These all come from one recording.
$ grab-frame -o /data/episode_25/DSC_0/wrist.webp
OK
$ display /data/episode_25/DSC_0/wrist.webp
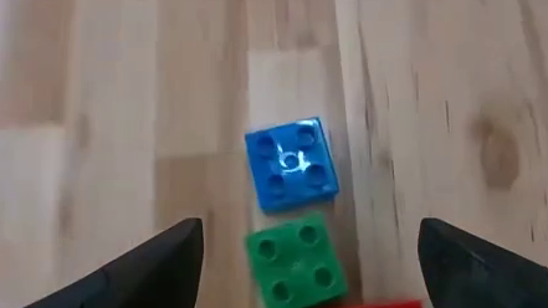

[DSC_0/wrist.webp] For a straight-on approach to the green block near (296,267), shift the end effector 0.4cm left and 3.0cm down.
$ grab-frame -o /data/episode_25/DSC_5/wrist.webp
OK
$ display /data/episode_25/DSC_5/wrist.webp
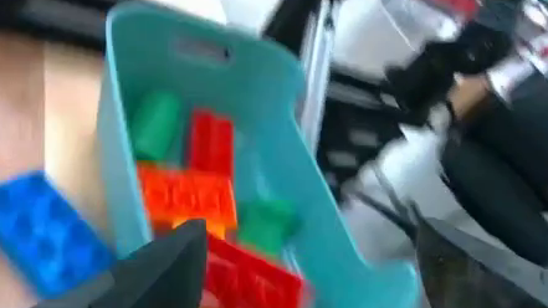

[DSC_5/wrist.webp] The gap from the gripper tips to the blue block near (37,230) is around 14.9cm.
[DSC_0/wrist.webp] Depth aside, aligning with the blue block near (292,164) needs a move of 0.5cm left and 0.2cm up.
